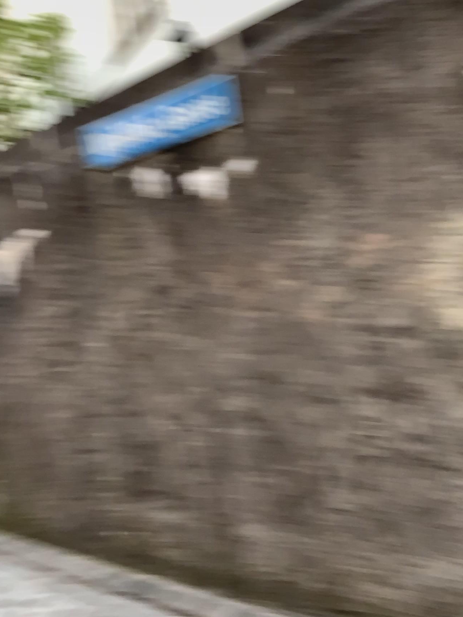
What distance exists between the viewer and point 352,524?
6.98 ft

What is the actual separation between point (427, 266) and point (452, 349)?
0.95 feet

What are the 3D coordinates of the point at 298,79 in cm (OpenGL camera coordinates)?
(26, 87, -219)

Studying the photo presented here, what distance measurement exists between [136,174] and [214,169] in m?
0.45

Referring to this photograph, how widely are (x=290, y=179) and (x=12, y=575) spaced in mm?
2353

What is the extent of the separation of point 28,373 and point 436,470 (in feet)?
7.18

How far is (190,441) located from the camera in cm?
255

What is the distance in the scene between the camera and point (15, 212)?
3.22 m

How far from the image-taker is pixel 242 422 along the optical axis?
2.40 m

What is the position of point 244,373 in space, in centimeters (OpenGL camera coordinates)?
(5, -27, -238)

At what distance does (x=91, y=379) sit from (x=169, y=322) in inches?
23.5

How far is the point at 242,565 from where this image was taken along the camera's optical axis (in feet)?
7.91

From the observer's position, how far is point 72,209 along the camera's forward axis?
295cm

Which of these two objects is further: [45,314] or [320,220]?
[45,314]

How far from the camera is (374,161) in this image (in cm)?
204

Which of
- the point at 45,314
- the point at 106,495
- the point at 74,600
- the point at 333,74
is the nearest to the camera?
the point at 333,74

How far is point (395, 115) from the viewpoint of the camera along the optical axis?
2.00 meters

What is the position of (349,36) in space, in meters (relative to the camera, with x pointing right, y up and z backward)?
(0.43, 0.98, -2.08)

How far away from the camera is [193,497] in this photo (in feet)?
8.37

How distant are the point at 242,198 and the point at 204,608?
5.52 ft

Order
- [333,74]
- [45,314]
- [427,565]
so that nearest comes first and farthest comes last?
[427,565], [333,74], [45,314]

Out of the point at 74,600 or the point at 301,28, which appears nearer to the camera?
the point at 301,28

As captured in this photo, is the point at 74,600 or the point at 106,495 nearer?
the point at 74,600
